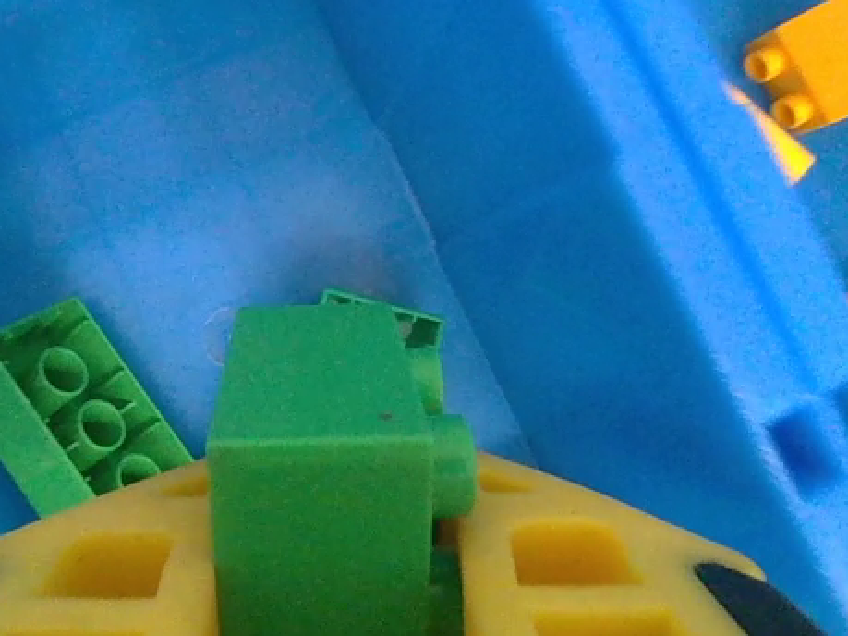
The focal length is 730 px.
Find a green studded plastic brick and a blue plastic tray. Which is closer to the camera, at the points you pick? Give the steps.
Green studded plastic brick: at (45, 385), depth ~ 16.9 cm
Blue plastic tray: at (176, 50), depth ~ 20.9 cm
Depths: 16.9 < 20.9
Answer: green studded plastic brick
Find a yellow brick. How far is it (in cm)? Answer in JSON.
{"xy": [832, 61], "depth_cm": 20.0}
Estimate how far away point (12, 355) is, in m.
0.172
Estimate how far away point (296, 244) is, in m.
0.205
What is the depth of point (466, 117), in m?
0.145
